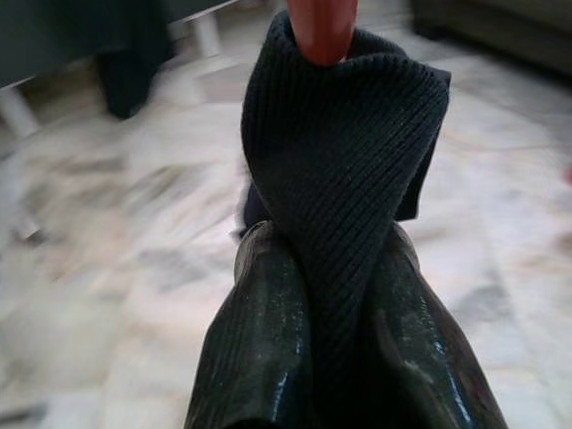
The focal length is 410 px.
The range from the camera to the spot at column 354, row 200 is 7 centimetres.
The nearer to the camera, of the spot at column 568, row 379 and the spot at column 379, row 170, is the spot at column 379, row 170.
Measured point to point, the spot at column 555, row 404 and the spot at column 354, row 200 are 94 centimetres apart.
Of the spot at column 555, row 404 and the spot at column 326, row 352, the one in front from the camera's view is the spot at column 326, row 352.
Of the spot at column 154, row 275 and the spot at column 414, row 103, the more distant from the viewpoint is the spot at column 154, row 275.
